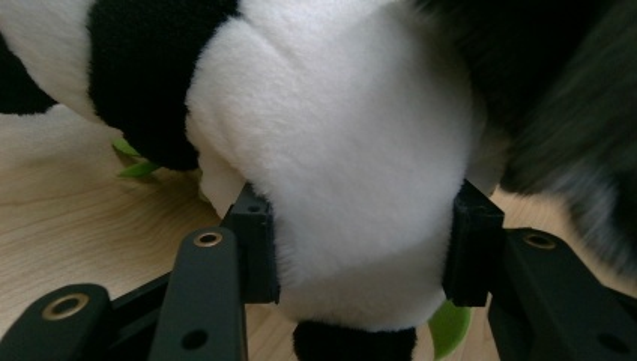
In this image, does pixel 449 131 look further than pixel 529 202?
No

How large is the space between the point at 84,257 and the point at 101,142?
68 millimetres

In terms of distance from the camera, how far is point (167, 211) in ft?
0.56

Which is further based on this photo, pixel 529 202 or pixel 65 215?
pixel 529 202

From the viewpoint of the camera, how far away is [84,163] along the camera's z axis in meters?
0.17

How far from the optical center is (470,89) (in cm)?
8.3

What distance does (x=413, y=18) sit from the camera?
0.246ft

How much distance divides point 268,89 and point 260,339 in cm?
12.5

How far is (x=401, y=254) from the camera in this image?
3.11 inches

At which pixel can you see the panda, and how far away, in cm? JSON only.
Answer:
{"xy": [338, 136], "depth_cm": 7.5}

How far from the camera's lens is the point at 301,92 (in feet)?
0.25

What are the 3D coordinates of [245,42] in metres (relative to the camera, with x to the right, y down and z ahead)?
(-0.018, -0.033, 0.078)

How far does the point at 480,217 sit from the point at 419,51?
0.04 m

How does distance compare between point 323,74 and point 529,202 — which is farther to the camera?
point 529,202

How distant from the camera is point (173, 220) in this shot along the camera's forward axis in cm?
17.0

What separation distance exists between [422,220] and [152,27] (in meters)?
0.08

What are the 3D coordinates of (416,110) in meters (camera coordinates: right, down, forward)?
(0.023, -0.016, 0.075)

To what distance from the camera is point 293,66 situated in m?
0.08
